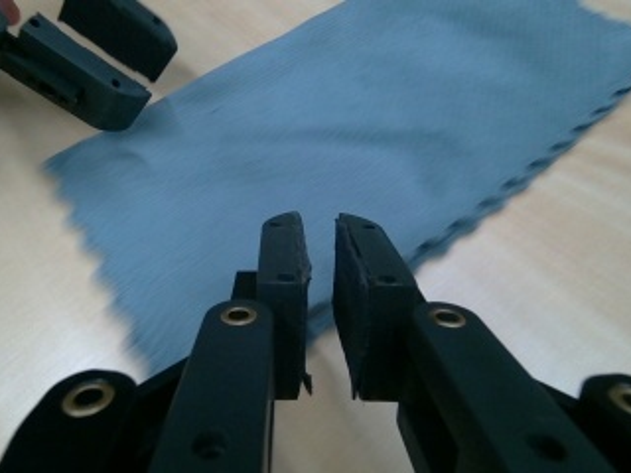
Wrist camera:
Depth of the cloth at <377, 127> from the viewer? about 171 millimeters
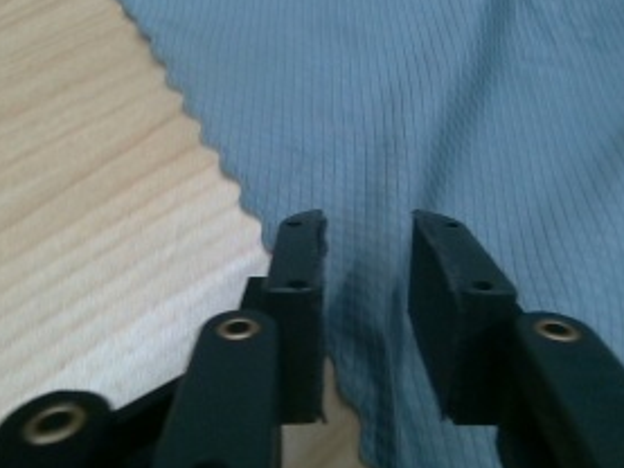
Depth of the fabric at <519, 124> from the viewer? about 145 millimeters
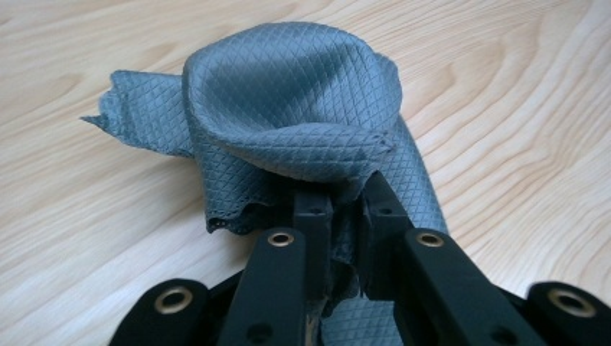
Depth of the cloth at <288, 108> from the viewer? about 90 millimeters
